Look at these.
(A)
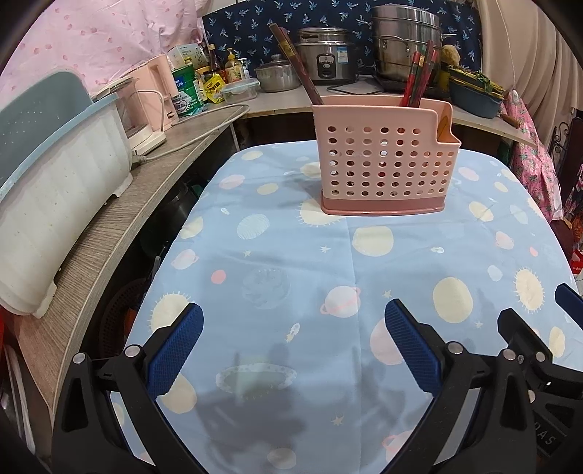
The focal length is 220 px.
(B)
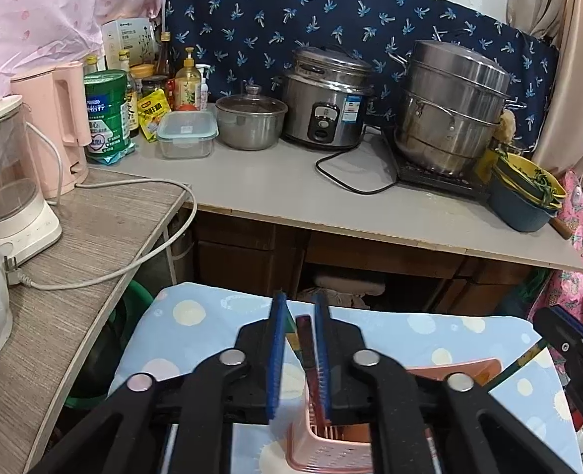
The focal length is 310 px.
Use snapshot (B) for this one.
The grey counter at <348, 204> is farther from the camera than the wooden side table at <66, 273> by 282 millimeters.
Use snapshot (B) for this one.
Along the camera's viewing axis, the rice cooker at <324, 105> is 717 millimeters out.
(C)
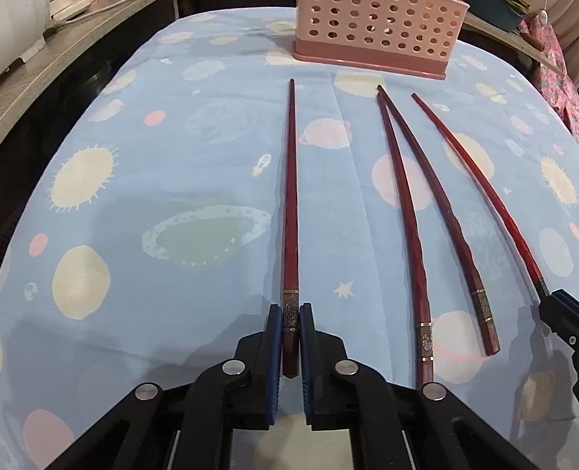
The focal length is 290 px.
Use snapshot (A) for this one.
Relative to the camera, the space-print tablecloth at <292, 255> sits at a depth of 263 millimeters.
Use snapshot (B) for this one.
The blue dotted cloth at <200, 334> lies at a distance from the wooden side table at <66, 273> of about 210 millimeters.
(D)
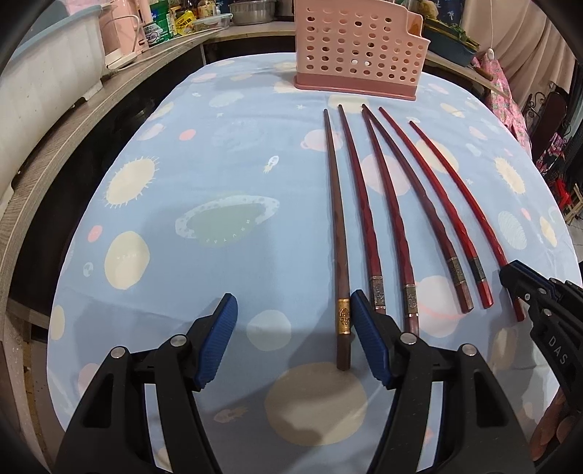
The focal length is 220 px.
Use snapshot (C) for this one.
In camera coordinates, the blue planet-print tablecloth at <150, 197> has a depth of 169 millimeters.
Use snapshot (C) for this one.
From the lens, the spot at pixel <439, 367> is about 124 millimeters away.
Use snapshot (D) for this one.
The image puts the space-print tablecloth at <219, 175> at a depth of 173 millimeters.
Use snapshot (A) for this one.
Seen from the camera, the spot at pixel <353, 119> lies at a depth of 202 millimeters.
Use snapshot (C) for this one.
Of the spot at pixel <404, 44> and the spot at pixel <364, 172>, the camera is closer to the spot at pixel <364, 172>.
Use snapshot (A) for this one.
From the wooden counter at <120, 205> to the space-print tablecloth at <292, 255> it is 309 millimeters.
